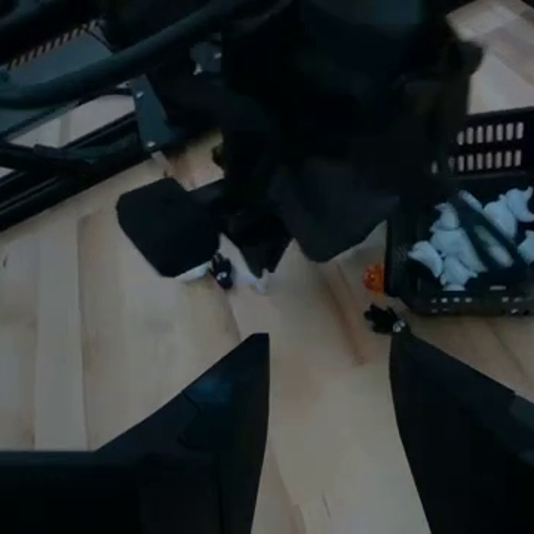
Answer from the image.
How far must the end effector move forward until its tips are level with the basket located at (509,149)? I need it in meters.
Still 0.280 meters.
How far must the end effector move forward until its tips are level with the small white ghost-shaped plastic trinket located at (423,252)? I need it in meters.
Still 0.238 meters.
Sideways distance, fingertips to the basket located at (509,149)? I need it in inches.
Roughly 6.4 inches to the right for the basket located at (509,149).
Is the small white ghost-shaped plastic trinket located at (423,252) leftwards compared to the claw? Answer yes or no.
no
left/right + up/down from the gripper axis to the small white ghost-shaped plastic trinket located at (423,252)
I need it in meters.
To line the gripper up with the small white ghost-shaped plastic trinket located at (423,252) in its own frame, it should move 0.091 meters to the right and 0.058 meters down.
